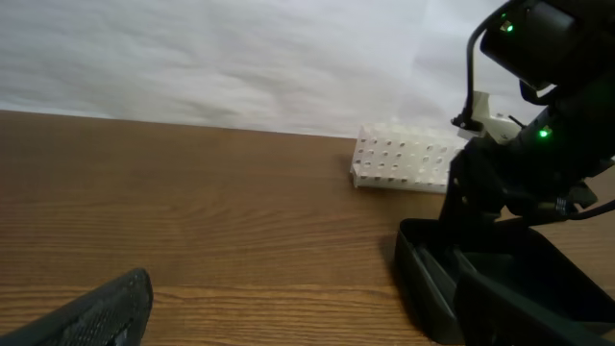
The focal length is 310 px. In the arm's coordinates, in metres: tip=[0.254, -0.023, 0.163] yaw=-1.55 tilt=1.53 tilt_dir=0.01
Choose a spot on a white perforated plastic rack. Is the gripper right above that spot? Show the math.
White perforated plastic rack: at (405, 154)
Where the gripper would land: below the image
Gap right in the image ≈ 0.164 m
Gap up in the image ≈ 0.369 m
Image right, in the arm's axes = (cos(yaw), sin(yaw)) = (cos(-1.55), sin(-1.55)) = (0.021, -1.000)
Image up, in the arm's axes = (-sin(yaw), cos(yaw)) = (1.000, 0.021)
Move = gap right × image right + gap up × image up = 0.164 × (0.021, -1.000) + 0.369 × (1.000, 0.021) = (0.372, -0.156) m
Target = tip + move = (0.254, -0.023) + (0.372, -0.156) = (0.626, -0.179) m
Length of the move = √(0.372² + (-0.156)²) = 0.403 m
Lined up (within 0.02 m)? 0.403 ≥ 0.02, so no
